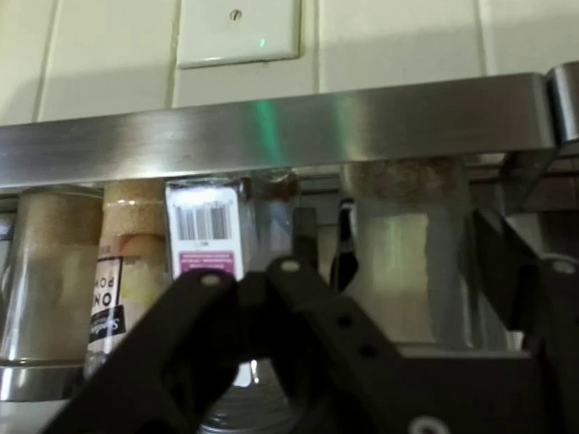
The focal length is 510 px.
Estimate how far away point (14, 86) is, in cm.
30.4
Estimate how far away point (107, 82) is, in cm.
29.1
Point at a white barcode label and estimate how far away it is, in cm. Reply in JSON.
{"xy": [203, 221], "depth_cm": 18.4}
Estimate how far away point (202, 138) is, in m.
0.170
